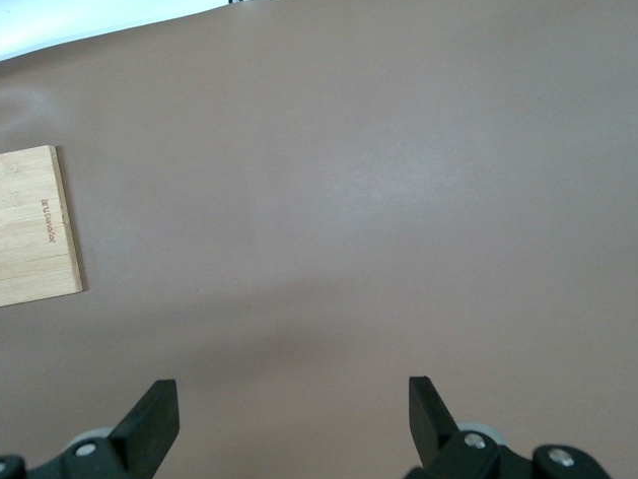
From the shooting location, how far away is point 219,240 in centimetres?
62.6

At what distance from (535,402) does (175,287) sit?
596 mm

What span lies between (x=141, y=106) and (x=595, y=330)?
798 mm

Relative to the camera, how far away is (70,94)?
0.632m

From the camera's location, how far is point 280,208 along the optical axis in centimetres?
62.0

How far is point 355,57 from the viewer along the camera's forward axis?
608 millimetres

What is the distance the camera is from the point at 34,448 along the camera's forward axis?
644 millimetres

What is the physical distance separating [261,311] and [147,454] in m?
0.503

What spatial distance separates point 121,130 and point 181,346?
14.23 inches

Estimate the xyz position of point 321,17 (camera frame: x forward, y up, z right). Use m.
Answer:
(0.609, 0.346, 0.003)

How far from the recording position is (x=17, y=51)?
2.072ft

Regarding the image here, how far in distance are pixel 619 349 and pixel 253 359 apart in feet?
1.877

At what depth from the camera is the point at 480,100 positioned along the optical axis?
1.970 feet

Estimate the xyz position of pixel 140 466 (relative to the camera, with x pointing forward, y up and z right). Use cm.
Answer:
(12.2, -7.1, -5.6)

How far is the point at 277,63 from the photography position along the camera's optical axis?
24.18 inches

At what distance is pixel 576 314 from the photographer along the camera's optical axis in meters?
0.602

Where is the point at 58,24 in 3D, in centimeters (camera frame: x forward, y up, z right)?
(62.8, 34.5, -41.9)

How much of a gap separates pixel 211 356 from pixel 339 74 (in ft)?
1.611
